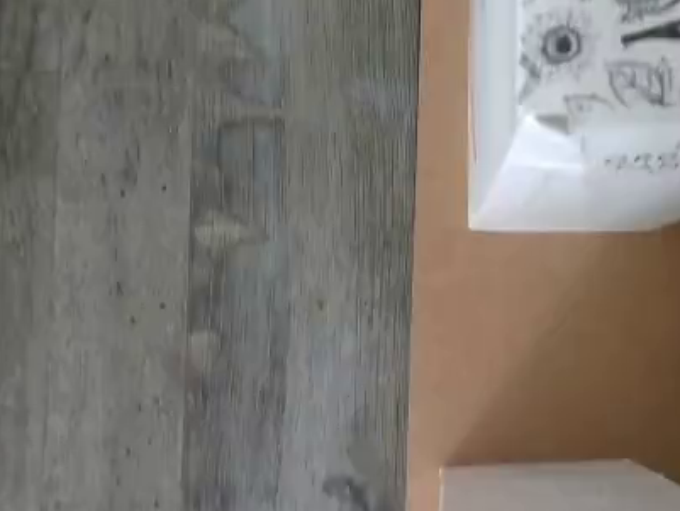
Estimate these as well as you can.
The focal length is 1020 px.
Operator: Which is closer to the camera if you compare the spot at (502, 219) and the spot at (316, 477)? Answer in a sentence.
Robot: Between the spot at (502, 219) and the spot at (316, 477), the one that comes first in depth is the spot at (502, 219).
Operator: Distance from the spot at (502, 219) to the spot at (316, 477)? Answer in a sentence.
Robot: As the crow flies, the spot at (316, 477) to the spot at (502, 219) is 15.8 cm.
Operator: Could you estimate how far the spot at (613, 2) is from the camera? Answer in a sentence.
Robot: The spot at (613, 2) has a depth from the camera of 16.9 cm.
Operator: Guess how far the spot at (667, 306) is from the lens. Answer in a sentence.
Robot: The z-distance from the camera to the spot at (667, 306) is 34.3 cm.
